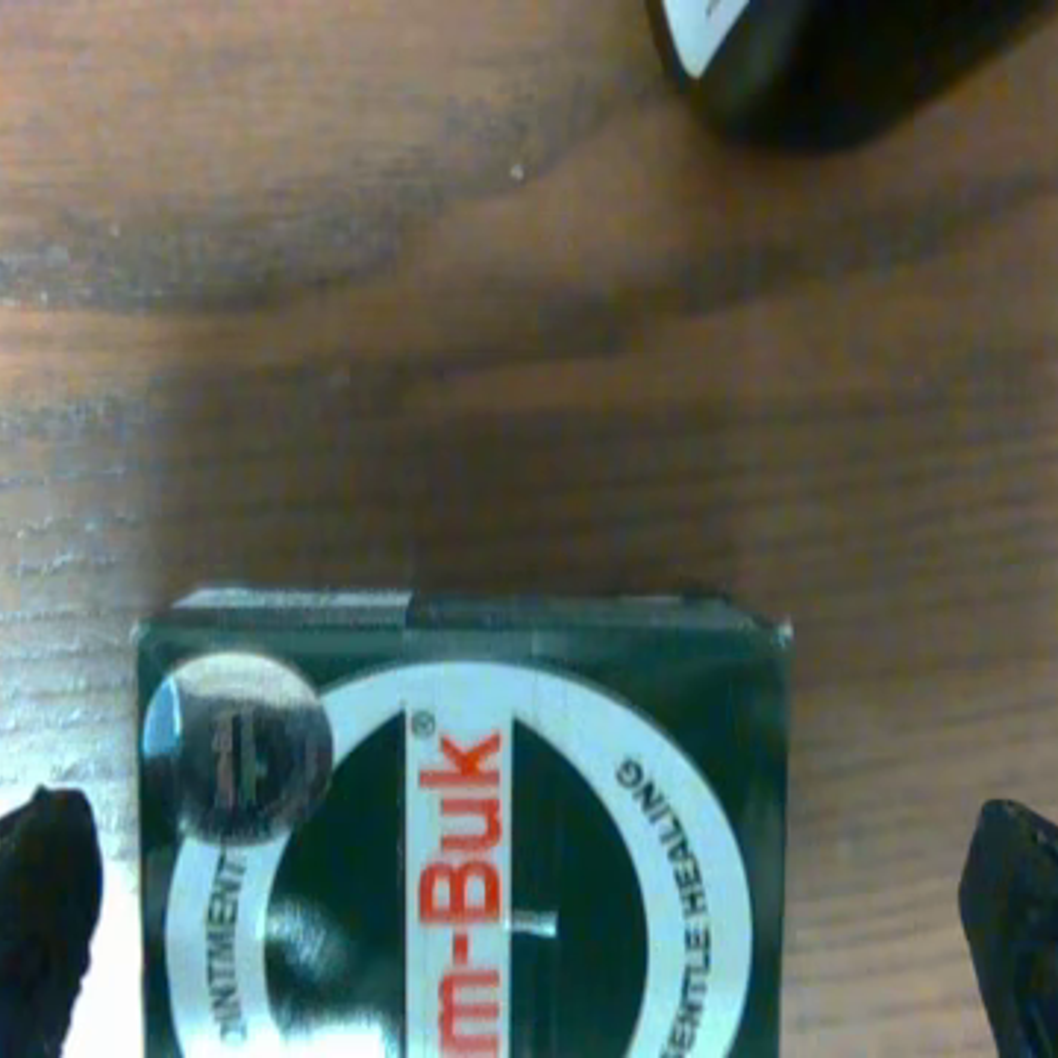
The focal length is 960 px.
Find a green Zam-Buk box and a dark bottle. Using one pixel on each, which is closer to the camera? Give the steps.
Green Zam-Buk box: at (515, 897), depth ≈ 8.9 cm
Dark bottle: at (803, 74), depth ≈ 11.0 cm
Compare the depths: 8.9 < 11.0
Answer: green Zam-Buk box
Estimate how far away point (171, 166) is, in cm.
10.6
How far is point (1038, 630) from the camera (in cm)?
11.8
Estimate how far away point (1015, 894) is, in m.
0.09
